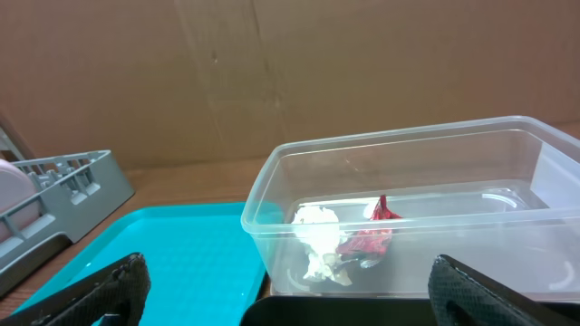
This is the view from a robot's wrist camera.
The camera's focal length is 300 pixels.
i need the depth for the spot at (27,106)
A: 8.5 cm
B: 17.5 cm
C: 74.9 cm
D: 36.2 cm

C: 74.9 cm

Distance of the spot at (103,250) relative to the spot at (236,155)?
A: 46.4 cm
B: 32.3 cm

B: 32.3 cm

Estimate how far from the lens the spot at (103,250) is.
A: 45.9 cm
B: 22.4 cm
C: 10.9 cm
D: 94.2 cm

A: 45.9 cm

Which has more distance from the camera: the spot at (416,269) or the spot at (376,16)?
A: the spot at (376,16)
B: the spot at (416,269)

A: the spot at (376,16)

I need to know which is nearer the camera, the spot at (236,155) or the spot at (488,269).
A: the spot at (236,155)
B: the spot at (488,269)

B: the spot at (488,269)

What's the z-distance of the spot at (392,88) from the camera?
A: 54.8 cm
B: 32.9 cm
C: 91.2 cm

A: 54.8 cm

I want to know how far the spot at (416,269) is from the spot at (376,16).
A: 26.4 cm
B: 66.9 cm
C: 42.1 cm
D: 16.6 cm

C: 42.1 cm

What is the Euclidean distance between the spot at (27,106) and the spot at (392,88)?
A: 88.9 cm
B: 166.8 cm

A: 88.9 cm

